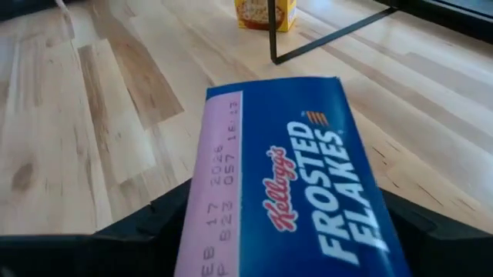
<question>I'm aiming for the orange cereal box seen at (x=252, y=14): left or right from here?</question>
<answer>left</answer>
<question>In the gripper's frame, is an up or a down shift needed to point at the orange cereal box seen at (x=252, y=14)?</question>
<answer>up</answer>
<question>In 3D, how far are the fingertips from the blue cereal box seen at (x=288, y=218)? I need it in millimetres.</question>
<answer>59 mm</answer>
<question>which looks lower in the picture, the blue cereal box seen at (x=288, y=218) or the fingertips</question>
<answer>the blue cereal box seen at (x=288, y=218)</answer>
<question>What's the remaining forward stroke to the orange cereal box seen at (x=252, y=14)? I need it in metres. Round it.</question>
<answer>0.27 m</answer>
